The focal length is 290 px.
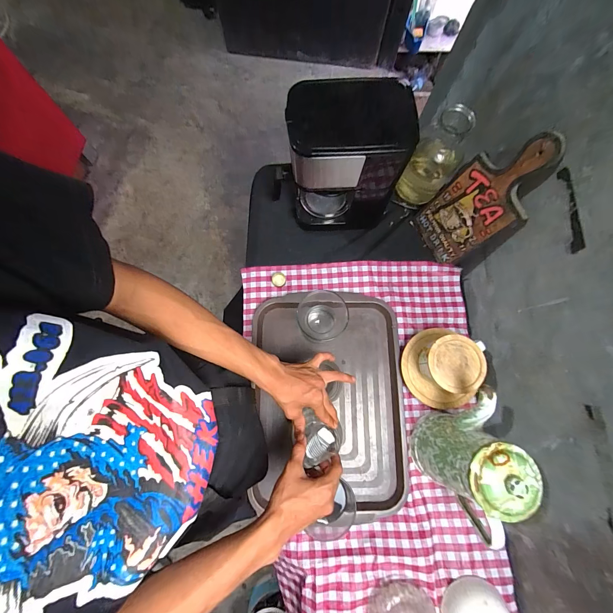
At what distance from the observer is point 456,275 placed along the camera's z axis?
2.104ft

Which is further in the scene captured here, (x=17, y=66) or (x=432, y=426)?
(x=17, y=66)

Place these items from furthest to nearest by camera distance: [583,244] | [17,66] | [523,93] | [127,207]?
[127,207] → [17,66] → [523,93] → [583,244]

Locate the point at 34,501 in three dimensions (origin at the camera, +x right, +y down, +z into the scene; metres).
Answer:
(-0.187, 0.134, 0.200)

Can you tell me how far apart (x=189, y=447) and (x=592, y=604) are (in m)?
0.55

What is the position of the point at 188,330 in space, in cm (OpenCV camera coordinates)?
(-15.1, 3.1, 37.3)

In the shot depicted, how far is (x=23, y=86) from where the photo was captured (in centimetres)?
89.0

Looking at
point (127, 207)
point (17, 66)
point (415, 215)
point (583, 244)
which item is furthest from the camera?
point (127, 207)

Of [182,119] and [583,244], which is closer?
[583,244]

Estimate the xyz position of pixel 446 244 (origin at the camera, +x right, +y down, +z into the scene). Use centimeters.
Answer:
(29.8, -13.1, 61.7)

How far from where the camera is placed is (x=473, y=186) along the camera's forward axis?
1.723 feet

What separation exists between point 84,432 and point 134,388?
54 millimetres

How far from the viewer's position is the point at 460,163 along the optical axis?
57.0 cm

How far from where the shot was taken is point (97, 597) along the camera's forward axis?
0.821 ft

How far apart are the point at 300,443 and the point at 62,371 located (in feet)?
1.06

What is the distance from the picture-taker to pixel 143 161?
1.41 meters

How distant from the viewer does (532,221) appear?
466mm

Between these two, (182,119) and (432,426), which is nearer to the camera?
(432,426)

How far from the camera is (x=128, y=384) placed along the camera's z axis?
0.923 ft

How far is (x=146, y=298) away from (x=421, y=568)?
24.39 inches

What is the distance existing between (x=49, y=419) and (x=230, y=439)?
22.5 cm

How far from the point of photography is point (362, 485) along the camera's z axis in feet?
1.82

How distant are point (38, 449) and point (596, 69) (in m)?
0.71
